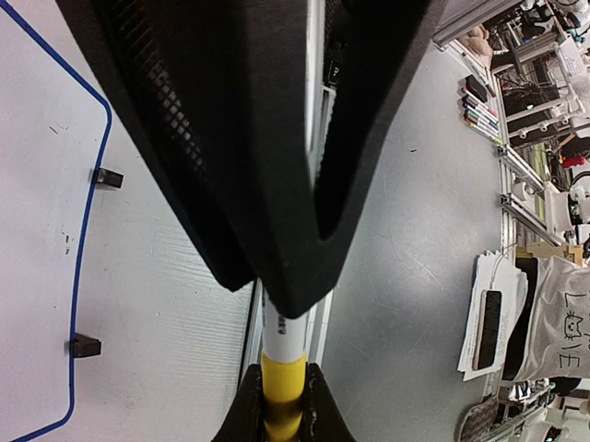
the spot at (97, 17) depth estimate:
34 mm
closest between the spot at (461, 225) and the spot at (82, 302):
the spot at (82, 302)
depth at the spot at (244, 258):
62 mm
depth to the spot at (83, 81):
225 mm
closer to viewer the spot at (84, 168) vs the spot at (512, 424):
the spot at (84, 168)
